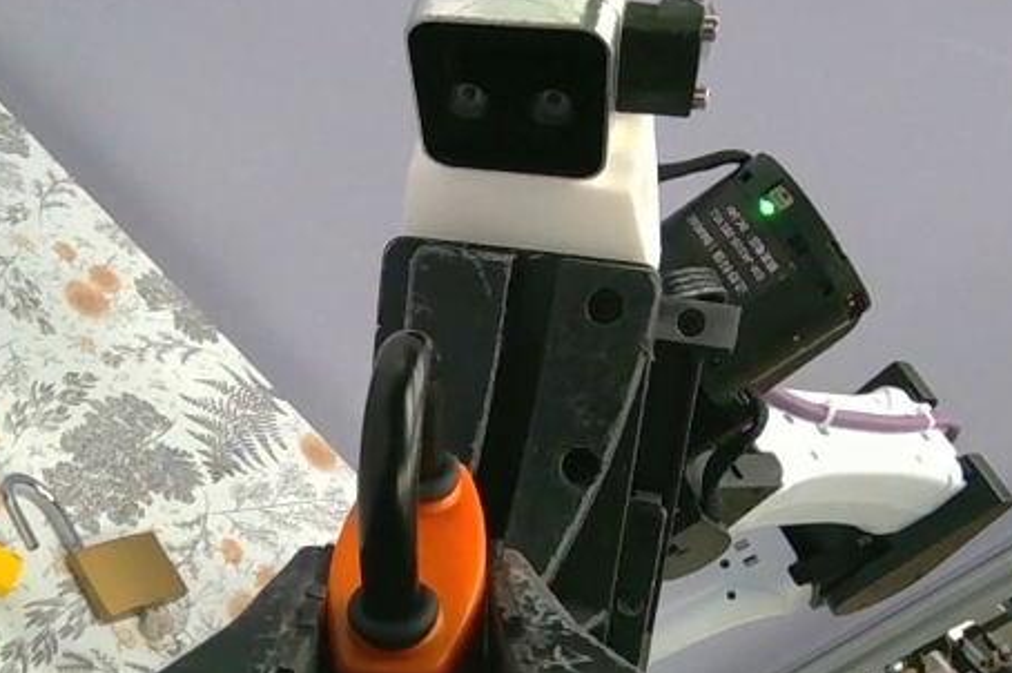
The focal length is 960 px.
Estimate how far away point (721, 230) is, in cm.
27.3
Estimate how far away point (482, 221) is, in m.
0.22
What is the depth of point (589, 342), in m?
0.19
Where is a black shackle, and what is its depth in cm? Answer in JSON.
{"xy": [393, 424], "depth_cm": 10.8}
